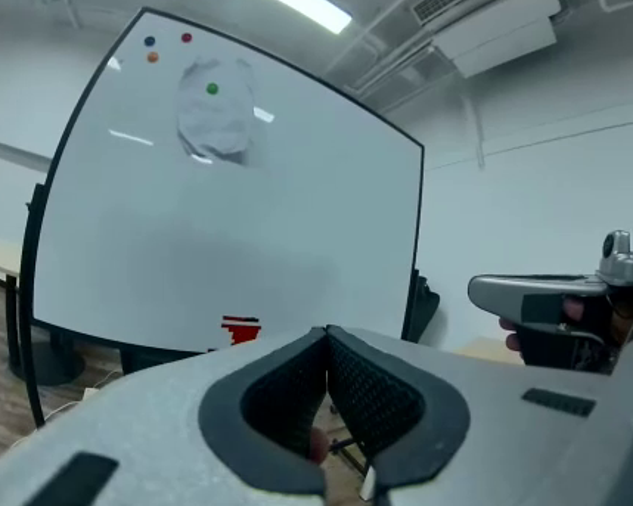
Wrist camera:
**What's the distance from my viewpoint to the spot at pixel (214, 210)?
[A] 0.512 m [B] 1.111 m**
A

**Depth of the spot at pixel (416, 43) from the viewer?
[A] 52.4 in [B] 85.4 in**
A

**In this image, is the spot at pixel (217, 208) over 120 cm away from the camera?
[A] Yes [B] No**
B

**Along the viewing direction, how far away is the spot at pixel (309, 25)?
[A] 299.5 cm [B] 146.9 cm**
B

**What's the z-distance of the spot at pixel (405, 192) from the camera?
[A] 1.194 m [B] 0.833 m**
B

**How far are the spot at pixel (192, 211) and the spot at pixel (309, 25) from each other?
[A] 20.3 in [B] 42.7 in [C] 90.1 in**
C

